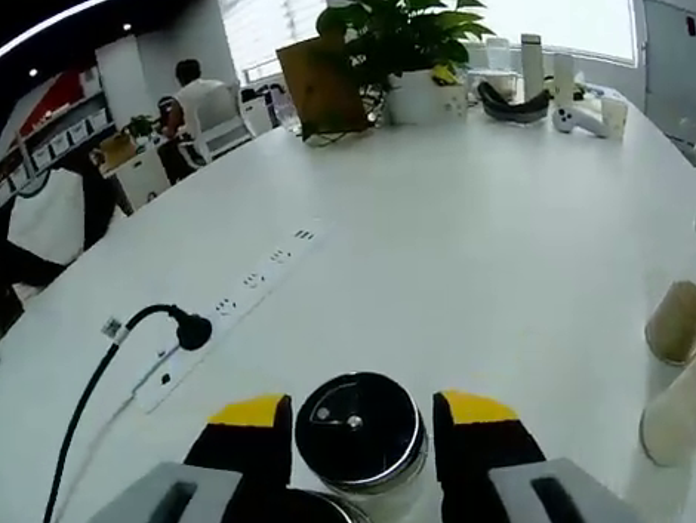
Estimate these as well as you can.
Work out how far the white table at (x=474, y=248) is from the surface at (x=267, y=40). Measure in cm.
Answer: 357.5
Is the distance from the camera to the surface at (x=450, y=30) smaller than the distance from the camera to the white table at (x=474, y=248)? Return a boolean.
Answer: false
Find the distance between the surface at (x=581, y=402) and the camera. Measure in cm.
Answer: 13.9
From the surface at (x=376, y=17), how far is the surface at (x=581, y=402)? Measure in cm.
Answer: 72.6
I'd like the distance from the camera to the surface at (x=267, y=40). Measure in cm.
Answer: 271.5
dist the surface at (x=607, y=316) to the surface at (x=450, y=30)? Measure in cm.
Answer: 64.0
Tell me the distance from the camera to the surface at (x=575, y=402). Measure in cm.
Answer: 14.1
